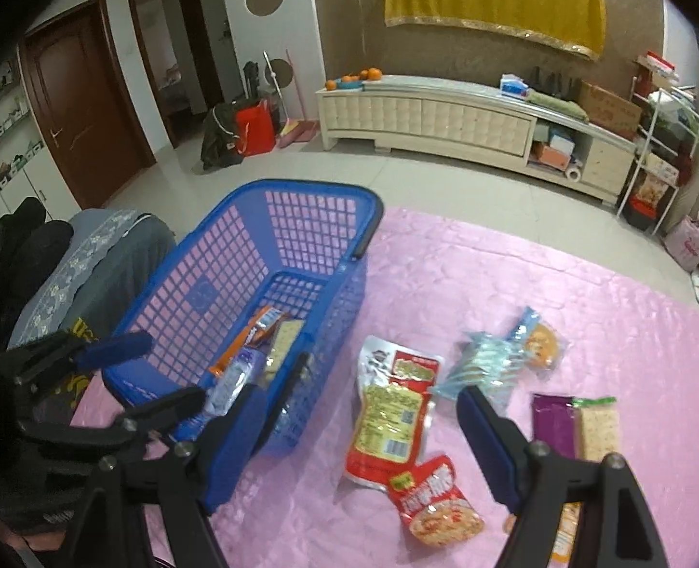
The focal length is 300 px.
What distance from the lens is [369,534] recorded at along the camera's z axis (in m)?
0.181

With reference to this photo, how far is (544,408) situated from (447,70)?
5.811 ft

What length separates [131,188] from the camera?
1.955 metres

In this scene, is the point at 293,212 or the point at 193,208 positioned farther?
the point at 193,208

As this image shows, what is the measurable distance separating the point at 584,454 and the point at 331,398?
0.871ft

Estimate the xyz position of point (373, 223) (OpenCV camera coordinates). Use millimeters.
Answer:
(19, -50, 239)

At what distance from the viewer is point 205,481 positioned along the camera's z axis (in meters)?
0.057

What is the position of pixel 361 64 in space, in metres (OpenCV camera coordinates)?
(0.061, -1.371, 1.465)

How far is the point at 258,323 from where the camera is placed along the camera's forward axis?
1.018 ft

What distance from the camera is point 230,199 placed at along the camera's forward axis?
11.80 inches

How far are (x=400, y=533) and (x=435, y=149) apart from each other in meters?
1.565

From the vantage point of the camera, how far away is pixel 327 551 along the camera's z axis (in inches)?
6.80

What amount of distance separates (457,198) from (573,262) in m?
0.928

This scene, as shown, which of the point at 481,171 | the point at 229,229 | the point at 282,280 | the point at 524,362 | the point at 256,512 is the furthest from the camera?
the point at 481,171

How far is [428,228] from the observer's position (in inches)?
16.44

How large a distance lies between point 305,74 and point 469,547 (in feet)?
7.181

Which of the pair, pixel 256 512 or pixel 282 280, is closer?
pixel 256 512

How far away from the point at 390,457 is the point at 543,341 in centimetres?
19.6

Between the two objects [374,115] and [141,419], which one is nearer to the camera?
[141,419]

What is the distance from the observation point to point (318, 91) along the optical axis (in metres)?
1.366

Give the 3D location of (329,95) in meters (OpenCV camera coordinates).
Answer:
(-0.117, -1.017, 1.354)

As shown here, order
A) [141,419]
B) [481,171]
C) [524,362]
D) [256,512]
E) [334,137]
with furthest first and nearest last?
[334,137] → [481,171] → [524,362] → [256,512] → [141,419]

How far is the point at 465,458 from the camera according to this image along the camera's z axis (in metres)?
0.216
